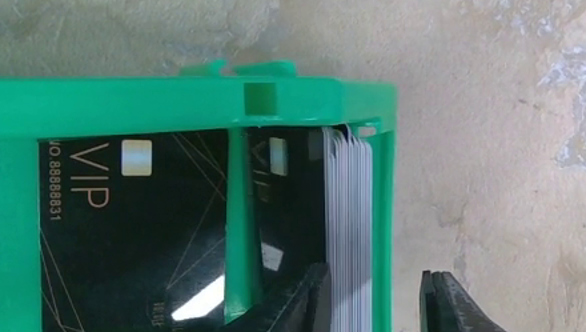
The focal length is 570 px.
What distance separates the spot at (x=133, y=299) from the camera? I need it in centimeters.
Estimated at 19.1 cm.

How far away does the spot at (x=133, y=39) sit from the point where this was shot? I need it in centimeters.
Roughly 18.8 cm from the viewpoint.

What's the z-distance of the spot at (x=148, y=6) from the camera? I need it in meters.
Close to 0.188 m.

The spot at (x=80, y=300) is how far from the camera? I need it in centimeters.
About 18.7 cm from the camera.

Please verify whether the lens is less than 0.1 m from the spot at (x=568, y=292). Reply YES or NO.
NO

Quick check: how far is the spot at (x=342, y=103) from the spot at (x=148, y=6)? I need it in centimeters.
Estimated: 8.5 cm.

